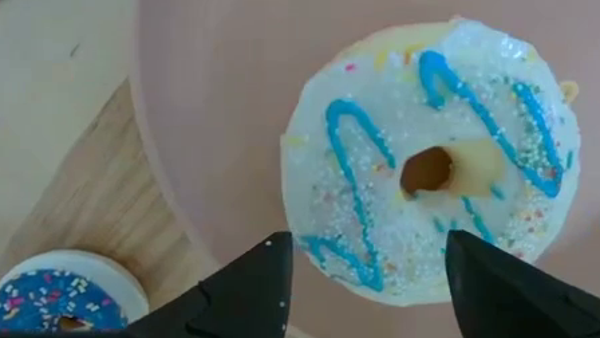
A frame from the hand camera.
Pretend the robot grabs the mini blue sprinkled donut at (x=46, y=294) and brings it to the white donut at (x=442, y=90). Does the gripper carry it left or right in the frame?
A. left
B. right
B. right
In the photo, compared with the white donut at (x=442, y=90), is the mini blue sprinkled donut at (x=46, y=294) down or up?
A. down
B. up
A. down
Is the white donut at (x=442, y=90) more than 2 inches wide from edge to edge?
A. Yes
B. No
A. Yes
